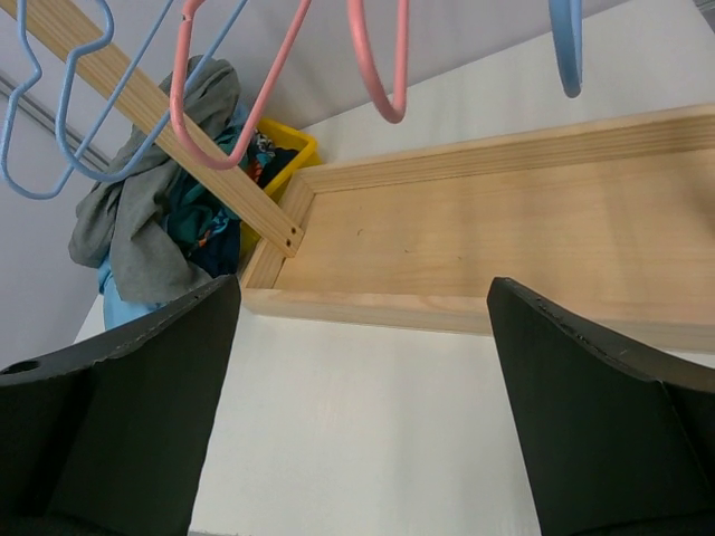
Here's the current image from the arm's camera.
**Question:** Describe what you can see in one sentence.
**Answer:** Between my two dark gripper fingers is a white surface with a shallow wooden tray-like frame on it, with pink and blue hangers overhead and a yellow basket heaped with grey, teal and dark clothes at the left.

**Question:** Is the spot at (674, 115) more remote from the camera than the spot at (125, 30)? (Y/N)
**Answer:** N.

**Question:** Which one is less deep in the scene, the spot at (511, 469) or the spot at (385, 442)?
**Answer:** spot at (511, 469)

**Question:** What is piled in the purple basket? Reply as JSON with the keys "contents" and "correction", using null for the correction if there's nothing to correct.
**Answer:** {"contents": "crumpled clothes or fabric", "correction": "The basket is yellow, not purple."}

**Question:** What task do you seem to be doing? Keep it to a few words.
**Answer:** Probably hanging clothes on hangers

